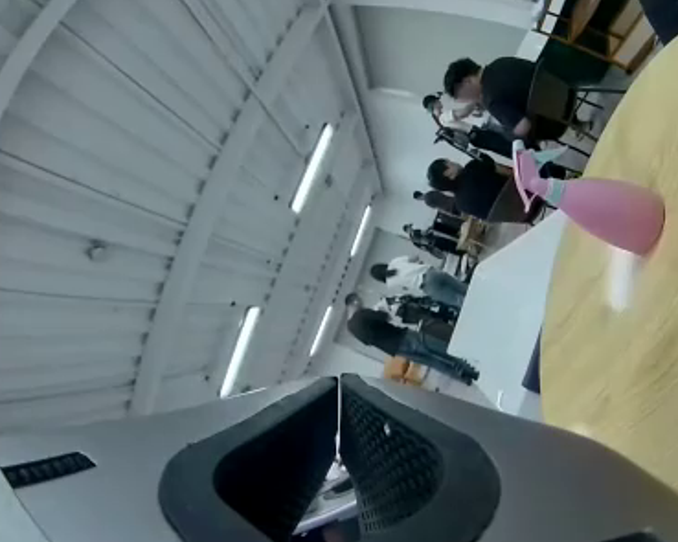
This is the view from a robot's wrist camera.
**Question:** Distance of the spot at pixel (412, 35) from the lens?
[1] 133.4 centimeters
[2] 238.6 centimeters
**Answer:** 2

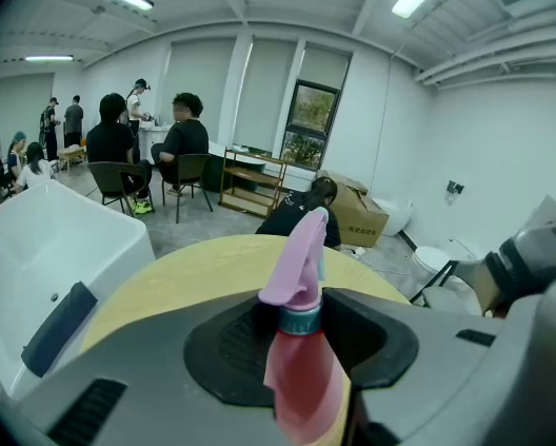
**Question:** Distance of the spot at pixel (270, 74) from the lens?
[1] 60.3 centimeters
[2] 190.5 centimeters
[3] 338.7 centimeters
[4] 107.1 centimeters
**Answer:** 2

